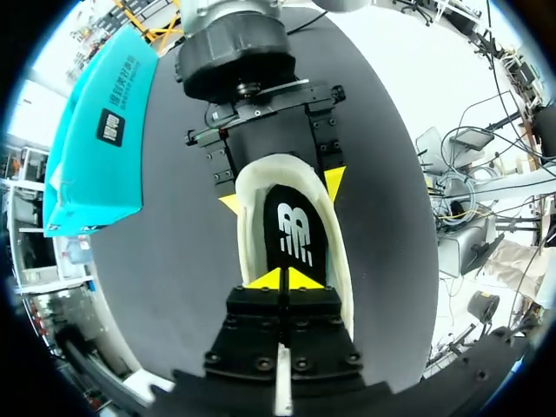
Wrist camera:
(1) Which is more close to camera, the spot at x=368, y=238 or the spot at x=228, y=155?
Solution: spot at x=228, y=155
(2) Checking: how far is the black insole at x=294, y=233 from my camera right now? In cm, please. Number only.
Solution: 16.3
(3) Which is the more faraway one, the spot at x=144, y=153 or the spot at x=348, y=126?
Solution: spot at x=144, y=153
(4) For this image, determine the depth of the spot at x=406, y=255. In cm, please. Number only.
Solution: 18.5
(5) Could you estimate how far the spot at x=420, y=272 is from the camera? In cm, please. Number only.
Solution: 18.0
